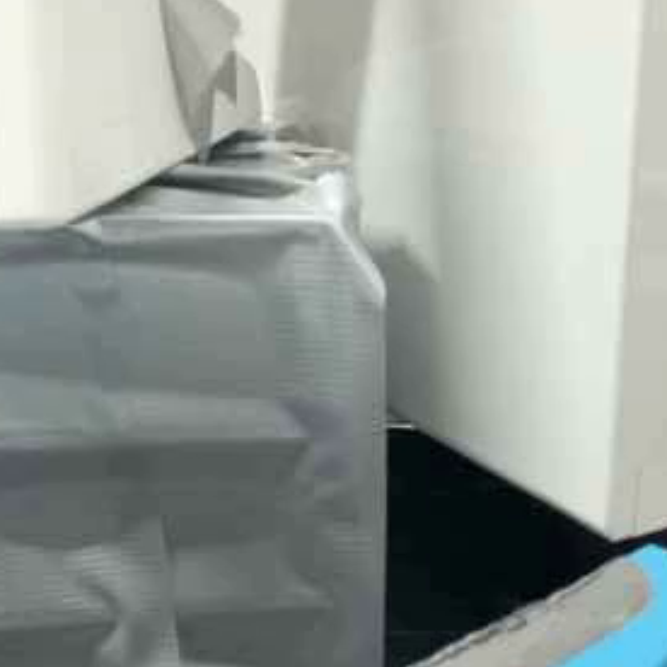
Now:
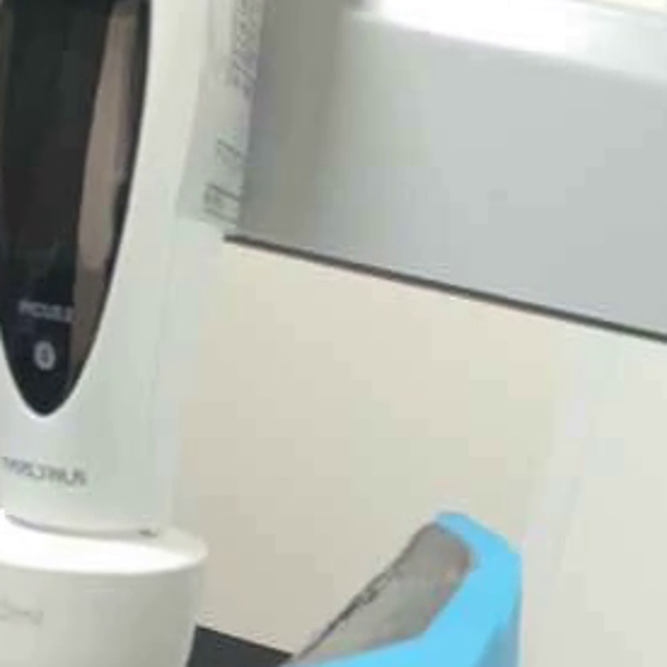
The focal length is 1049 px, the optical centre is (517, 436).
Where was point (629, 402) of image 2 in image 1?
out of view
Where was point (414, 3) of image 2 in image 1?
out of view
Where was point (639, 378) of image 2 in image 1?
out of view
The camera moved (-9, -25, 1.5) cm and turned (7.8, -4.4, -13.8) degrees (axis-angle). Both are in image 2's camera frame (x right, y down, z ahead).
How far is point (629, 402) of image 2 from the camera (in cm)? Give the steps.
Match in image 1: out of view, so can't triangulate
Depth by eye ≈ 40.5 cm
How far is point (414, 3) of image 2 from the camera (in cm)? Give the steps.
Match in image 1: out of view, so can't triangulate
Depth by eye ≈ 16.9 cm
